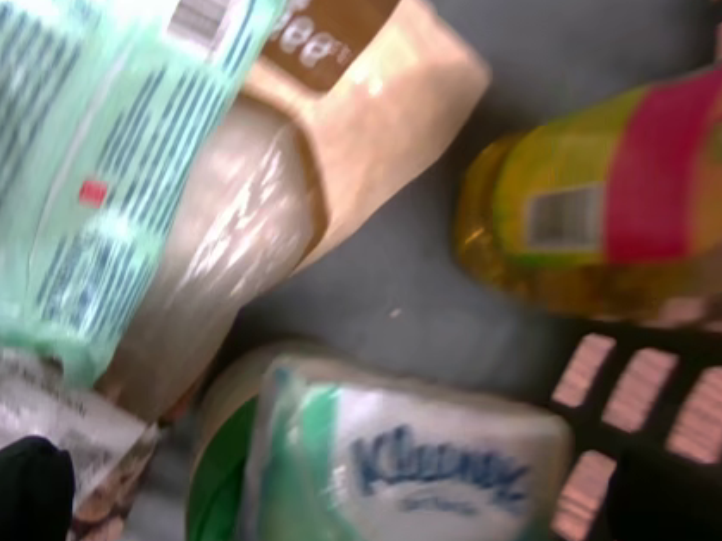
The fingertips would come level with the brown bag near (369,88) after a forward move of 11.4 cm.
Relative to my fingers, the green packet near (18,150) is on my left.
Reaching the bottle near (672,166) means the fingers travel 7.1 cm to the right, 4.1 cm up and 4.1 cm forward.
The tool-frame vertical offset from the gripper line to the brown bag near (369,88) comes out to 4.6 cm up.
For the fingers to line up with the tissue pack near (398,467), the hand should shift 1.1 cm to the right.
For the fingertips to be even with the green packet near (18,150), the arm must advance 4.9 cm.
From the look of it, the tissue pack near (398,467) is 8.1 cm from the camera.
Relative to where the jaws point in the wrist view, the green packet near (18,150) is 4.3 cm up.
